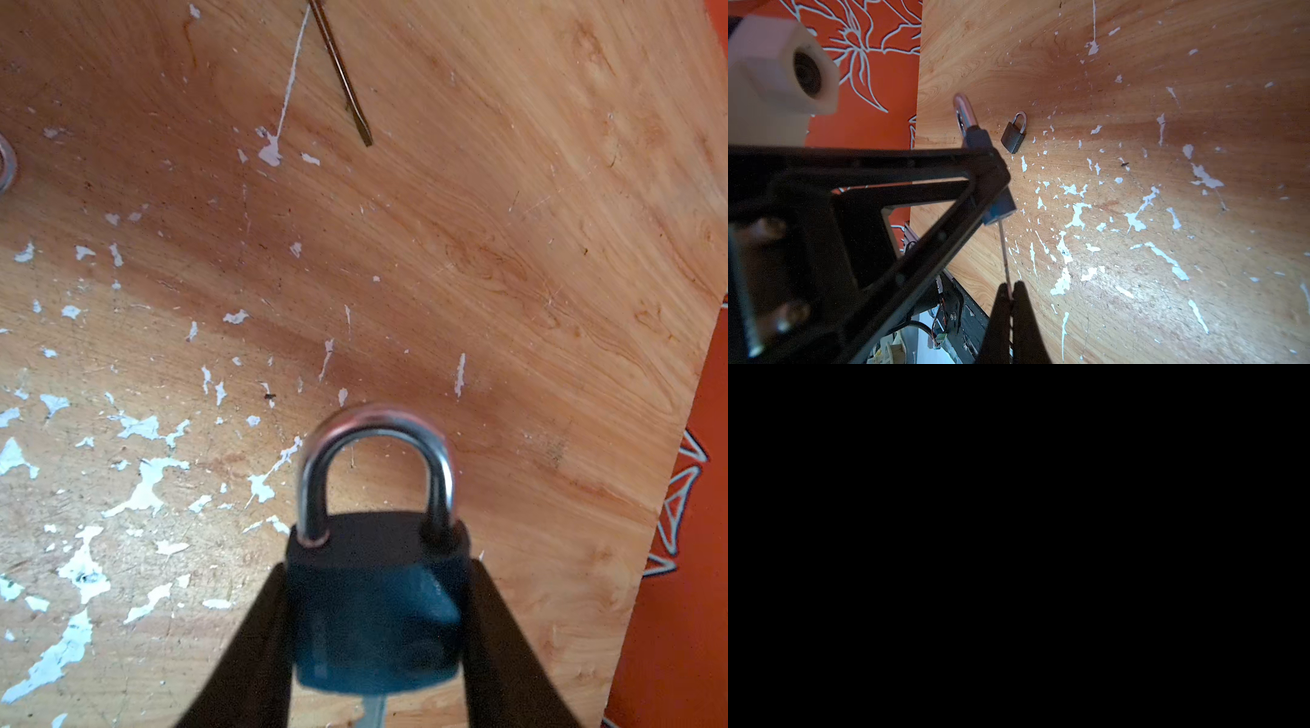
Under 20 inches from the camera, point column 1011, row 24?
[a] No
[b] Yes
b
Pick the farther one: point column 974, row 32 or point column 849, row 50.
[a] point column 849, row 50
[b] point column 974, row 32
a
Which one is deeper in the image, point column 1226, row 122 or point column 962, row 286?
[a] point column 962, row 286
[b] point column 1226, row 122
a
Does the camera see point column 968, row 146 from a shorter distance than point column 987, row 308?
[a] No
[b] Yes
b
